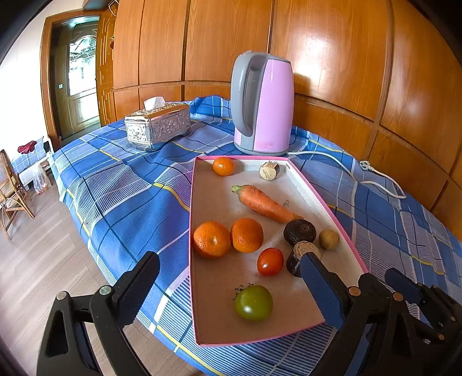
1. How wide does the hand have to open to take the small tangerine, in centimeters?
4.0 cm
2. How far back from the lens is the pink kettle, in centimeters?
32.5 cm
3. Depth-wise, which is further back, the carrot or the green tomato seen at [253, 302]?
The carrot
